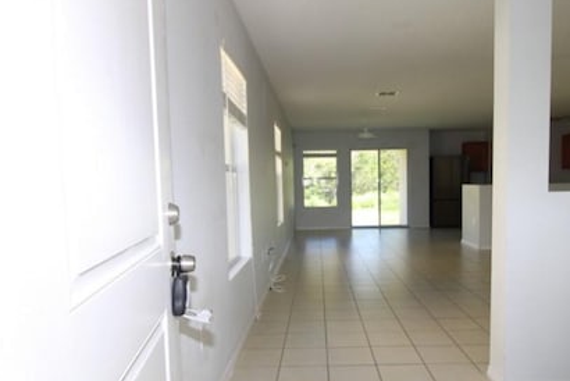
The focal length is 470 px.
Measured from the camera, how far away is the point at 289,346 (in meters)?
3.42

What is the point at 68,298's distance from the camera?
0.62 m

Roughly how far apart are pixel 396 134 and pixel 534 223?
976 centimetres

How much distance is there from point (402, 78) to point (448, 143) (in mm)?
6982

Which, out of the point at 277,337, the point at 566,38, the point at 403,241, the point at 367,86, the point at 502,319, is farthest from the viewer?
the point at 403,241

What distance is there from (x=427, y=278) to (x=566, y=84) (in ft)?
12.0

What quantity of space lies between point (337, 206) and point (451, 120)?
11.4 ft

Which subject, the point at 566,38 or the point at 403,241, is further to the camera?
the point at 403,241

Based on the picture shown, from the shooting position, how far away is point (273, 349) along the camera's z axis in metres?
3.37

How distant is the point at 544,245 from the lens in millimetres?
2486

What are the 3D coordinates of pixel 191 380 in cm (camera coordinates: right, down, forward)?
(-42, 85, 208)

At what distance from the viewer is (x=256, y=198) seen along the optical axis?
14.9 feet

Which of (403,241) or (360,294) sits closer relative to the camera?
(360,294)

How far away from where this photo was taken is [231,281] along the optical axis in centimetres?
317

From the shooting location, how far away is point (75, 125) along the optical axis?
674 millimetres

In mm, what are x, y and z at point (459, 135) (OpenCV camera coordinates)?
(4665, -1452, 12441)

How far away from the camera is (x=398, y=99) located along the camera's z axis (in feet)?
25.1

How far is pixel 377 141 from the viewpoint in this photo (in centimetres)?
1199

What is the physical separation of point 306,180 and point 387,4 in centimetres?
861

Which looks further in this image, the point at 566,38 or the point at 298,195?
the point at 298,195

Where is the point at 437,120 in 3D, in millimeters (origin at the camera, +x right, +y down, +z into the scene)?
(3396, -1548, 10425)

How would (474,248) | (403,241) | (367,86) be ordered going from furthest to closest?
(403,241), (474,248), (367,86)

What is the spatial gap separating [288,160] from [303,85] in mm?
3424
